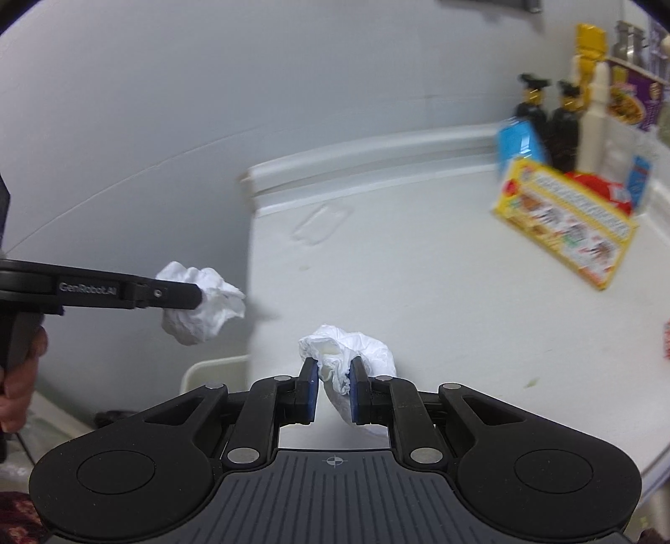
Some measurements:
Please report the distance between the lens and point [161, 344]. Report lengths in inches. 22.9 inches.
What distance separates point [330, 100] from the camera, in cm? Approximately 33.3 centimeters.
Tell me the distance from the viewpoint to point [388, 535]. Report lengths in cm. The depth is 3.6 centimeters.
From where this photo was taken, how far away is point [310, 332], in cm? 26.1 centimeters, roughly.
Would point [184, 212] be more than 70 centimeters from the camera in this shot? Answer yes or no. No.
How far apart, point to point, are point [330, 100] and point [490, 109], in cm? Estimated: 23.7 centimeters.
